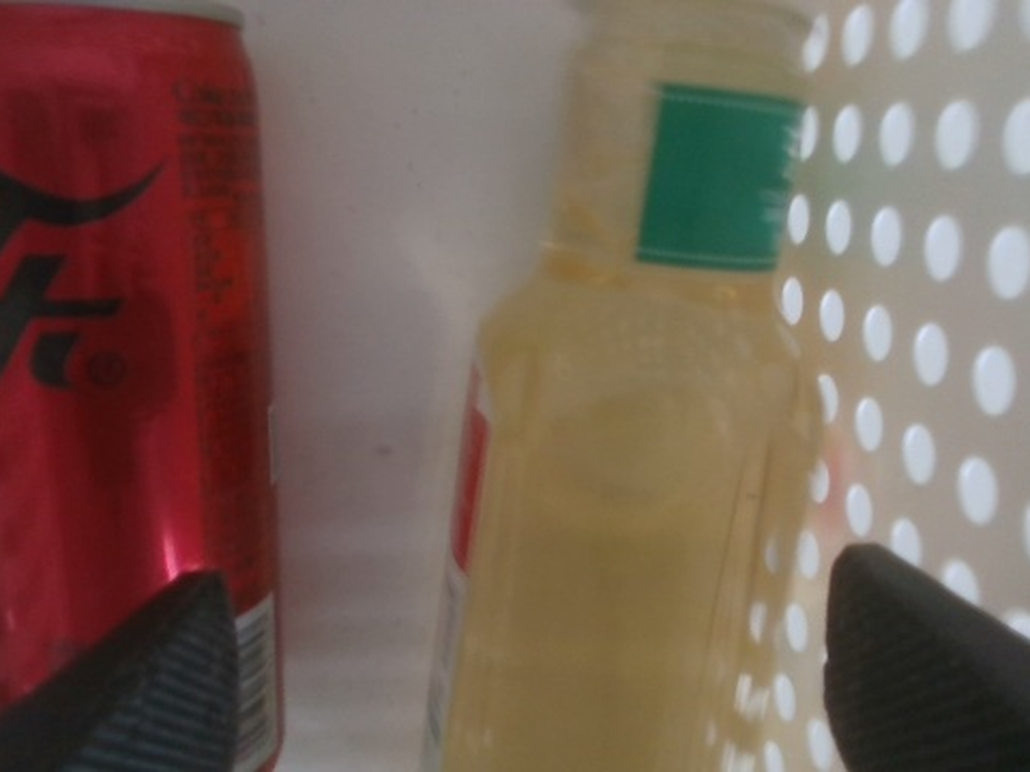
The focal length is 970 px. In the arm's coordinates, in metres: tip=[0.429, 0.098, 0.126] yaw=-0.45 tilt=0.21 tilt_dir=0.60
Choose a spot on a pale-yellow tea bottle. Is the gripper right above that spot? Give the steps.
Pale-yellow tea bottle: at (623, 494)
Where the gripper would land: (509, 541)
Offset right in the image ≈ 0.018 m
Offset up in the image ≈ 0.008 m
Image right, in the arm's axes = (cos(yaw), sin(yaw)) = (cos(-0.45), sin(-0.45)) = (0.900, -0.435)
Image up, in the arm's axes = (-sin(yaw), cos(yaw)) = (0.435, 0.900)
Move = offset right × image right + offset up × image up = 0.018 × (0.900, -0.435) + 0.008 × (0.435, 0.900) = (0.020, -0.001) m
Target = tip + move = (0.429, 0.098) + (0.020, -0.001) = (0.449, 0.097) m
Length of the move = √(0.020² + (-0.001)²) = 0.02002 m
Lined up (within 0.02 m)? 0.02002 ≥ 0.02, so no
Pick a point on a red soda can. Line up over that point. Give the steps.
Red soda can: at (78, 344)
Where the gripper would land: (509, 541)
Offset right in the image ≈ -0.063 m
Offset up in the image ≈ 0.034 m
Image right, in the arm's axes = (cos(yaw), sin(yaw)) = (cos(-0.45), sin(-0.45)) = (0.900, -0.435)
Image up, in the arm's axes = (-sin(yaw), cos(yaw)) = (0.435, 0.900)
Move = offset right × image right + offset up × image up = -0.063 × (0.900, -0.435) + 0.034 × (0.435, 0.900) = (-0.042, 0.058) m
Target = tip + move = (0.429, 0.098) + (-0.042, 0.058) = (0.387, 0.156) m
Length of the move = √((-0.042)² + 0.058²) = 0.072 m
Lined up before the move (within 0.02 m)? 0.072 ≥ 0.02, so no
